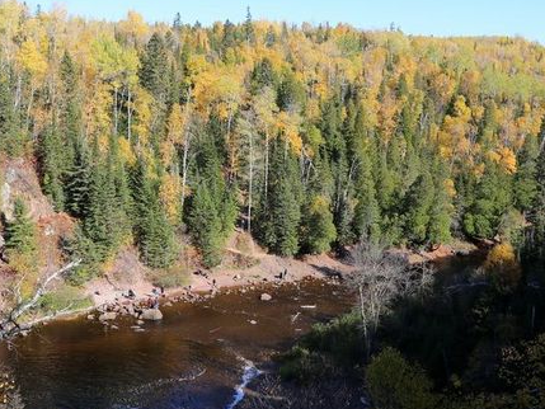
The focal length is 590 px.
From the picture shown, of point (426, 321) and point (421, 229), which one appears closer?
point (426, 321)

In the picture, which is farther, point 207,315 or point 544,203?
point 544,203

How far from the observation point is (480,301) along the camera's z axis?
1341 inches

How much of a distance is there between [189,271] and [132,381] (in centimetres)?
2570

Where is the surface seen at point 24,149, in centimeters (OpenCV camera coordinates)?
(-2562, -578, 6120)

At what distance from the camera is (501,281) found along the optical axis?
35.6 meters

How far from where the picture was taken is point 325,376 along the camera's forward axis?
33.0 metres

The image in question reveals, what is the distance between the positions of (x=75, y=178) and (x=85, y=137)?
8284 millimetres

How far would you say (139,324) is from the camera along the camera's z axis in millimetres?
44986

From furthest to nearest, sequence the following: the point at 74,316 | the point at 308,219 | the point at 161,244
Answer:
the point at 308,219 > the point at 161,244 > the point at 74,316

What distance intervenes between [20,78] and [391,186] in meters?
48.4

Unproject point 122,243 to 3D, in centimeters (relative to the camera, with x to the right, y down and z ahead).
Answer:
(-1432, 363, 5716)

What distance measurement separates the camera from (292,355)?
3835 centimetres

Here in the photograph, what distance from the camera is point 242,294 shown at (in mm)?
56508

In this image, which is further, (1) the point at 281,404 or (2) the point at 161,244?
(2) the point at 161,244

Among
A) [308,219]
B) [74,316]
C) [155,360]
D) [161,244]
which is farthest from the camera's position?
[308,219]

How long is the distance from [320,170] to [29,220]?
125ft

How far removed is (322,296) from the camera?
56.7 metres

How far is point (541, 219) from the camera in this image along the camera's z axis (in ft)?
157

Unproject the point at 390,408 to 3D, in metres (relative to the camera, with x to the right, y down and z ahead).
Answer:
(4.77, 8.16, 24.45)

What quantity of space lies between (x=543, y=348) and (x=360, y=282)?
14.9 m

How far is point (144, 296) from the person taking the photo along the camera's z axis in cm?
5249

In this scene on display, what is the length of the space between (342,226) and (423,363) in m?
39.9
